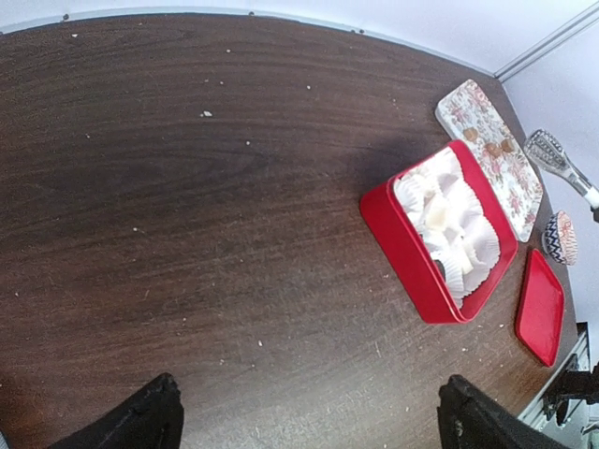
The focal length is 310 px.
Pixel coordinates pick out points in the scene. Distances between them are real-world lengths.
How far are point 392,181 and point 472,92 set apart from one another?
1.364ft

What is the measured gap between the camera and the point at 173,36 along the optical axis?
0.310 metres

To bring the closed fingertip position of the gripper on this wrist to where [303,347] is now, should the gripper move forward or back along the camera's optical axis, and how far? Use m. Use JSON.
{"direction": "forward", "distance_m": 0.196}

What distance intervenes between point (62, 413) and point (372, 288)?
335mm

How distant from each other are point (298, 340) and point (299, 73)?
1.042 ft

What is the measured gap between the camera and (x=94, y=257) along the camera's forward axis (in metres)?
0.231

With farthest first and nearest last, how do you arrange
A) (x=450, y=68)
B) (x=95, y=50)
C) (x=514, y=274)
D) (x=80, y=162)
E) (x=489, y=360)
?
(x=450, y=68), (x=514, y=274), (x=489, y=360), (x=95, y=50), (x=80, y=162)

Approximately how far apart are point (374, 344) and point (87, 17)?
530mm

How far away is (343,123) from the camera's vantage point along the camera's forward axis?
0.376m

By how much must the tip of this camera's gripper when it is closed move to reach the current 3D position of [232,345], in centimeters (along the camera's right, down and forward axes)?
(-6.8, 4.6, 17.0)

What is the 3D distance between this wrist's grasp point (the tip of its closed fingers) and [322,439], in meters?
0.236

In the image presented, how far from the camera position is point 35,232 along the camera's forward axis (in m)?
0.210

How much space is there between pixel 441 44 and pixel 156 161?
0.593 metres

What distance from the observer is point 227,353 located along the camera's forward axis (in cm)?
26.0

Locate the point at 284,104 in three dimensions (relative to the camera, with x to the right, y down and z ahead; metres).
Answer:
(-0.027, -0.152, 0.348)

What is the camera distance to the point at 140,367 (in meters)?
0.226

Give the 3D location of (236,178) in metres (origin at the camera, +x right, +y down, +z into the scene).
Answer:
(-0.070, -0.055, 0.303)

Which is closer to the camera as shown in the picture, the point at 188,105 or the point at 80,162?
the point at 80,162

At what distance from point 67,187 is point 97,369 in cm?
16.5

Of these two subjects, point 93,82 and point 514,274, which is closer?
point 93,82

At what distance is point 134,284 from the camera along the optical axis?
0.241 metres

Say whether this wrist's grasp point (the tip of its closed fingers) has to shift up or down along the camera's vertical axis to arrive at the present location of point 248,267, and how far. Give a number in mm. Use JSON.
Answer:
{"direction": "up", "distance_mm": 22}

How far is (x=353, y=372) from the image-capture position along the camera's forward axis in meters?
0.302

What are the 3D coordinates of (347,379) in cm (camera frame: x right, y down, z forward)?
(4.1, 14.9, 29.8)

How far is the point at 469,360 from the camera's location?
0.374 metres

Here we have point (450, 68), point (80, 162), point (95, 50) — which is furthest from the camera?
point (450, 68)

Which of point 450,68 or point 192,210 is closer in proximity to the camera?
point 192,210
